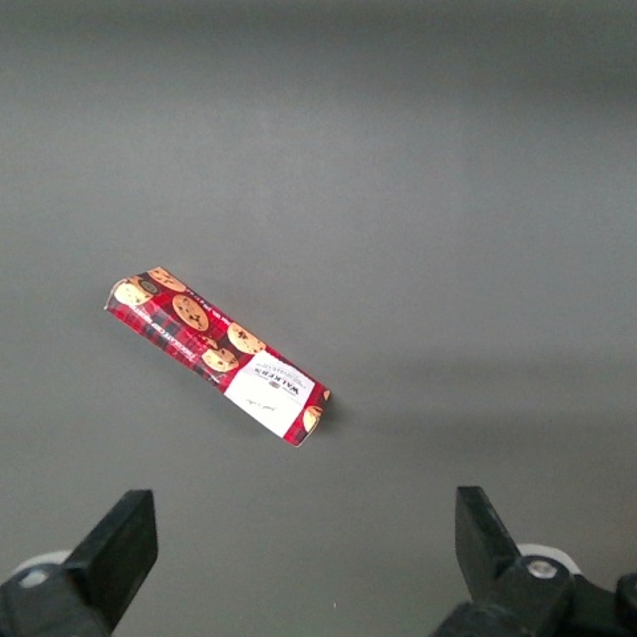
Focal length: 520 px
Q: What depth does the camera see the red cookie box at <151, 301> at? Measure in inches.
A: Looking through the camera, the red cookie box at <151, 301> is about 19.2 inches away.
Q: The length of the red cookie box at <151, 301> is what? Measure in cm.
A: The true length of the red cookie box at <151, 301>, not its pixel size, is 23.2 centimetres.
